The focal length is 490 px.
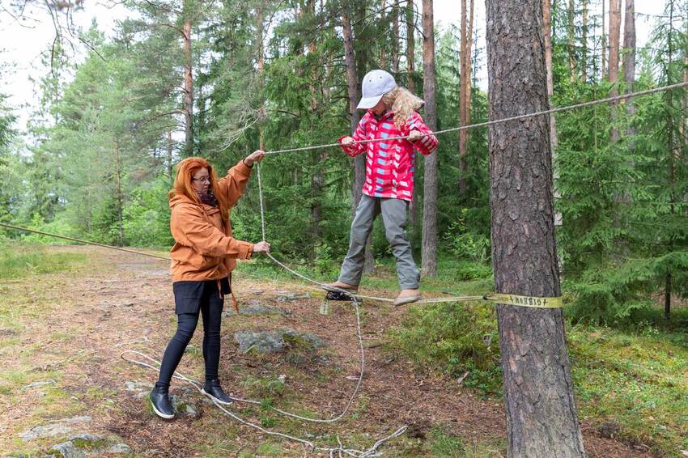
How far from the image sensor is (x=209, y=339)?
3.94 metres

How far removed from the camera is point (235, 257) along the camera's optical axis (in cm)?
360

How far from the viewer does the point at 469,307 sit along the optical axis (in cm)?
615

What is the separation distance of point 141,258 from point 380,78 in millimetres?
11700

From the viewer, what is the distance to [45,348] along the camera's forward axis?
4.76 metres

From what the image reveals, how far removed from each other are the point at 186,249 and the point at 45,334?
268 cm

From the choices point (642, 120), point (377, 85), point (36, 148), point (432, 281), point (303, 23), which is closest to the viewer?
point (377, 85)

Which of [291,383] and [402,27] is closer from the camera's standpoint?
[291,383]

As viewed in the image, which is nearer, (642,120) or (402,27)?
(642,120)

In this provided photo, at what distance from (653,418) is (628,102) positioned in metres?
5.81

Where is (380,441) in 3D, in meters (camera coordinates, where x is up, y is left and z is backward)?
(-1.63, -0.28, -3.78)

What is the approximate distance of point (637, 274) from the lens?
22.8ft

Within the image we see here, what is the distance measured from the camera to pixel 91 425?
132 inches

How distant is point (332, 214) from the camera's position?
1202 cm

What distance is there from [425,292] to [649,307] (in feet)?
12.3

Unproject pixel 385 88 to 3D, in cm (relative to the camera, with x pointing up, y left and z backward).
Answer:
(111, -33, -389)

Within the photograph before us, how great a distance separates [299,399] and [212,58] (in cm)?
1713

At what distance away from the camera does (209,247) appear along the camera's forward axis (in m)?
3.49

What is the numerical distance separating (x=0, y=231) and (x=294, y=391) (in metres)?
13.3

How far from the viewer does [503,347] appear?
3340mm

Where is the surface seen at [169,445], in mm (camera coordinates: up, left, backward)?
(-1491, 1201, -3393)

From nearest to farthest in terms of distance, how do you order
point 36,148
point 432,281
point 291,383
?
point 291,383 → point 432,281 → point 36,148

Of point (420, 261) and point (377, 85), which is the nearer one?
point (377, 85)
